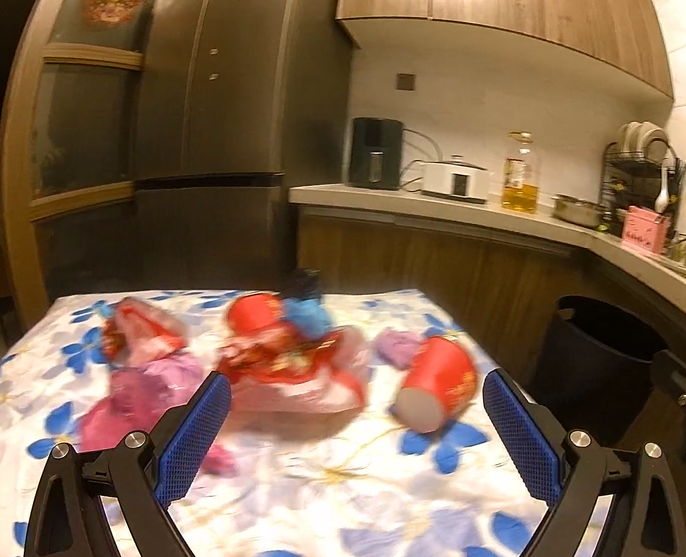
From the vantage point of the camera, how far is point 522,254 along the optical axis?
833 mm

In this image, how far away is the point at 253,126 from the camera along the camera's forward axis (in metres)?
0.813

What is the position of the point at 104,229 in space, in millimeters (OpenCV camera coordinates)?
(-1016, -220, 1006)

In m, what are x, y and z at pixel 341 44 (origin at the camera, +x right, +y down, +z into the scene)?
(-0.021, -1.035, 1.071)

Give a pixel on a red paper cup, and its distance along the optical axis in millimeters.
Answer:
(436,386), 241 millimeters

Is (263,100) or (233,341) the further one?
(263,100)

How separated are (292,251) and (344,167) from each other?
2.070ft

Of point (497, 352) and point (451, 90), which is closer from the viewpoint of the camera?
point (497, 352)

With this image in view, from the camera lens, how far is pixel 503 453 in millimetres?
222

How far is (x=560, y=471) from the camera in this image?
50mm

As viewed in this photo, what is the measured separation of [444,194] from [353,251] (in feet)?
1.366

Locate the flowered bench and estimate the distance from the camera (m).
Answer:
(339, 503), 0.184 m

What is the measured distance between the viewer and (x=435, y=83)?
1.202m

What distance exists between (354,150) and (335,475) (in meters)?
1.186

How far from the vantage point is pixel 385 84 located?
126.8 centimetres

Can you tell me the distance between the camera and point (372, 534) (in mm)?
160

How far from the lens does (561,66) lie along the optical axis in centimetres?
88.3

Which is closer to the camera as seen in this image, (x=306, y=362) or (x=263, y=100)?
(x=306, y=362)

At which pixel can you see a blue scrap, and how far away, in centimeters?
(309, 316), 25.6 centimeters

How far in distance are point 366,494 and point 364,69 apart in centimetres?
162.0
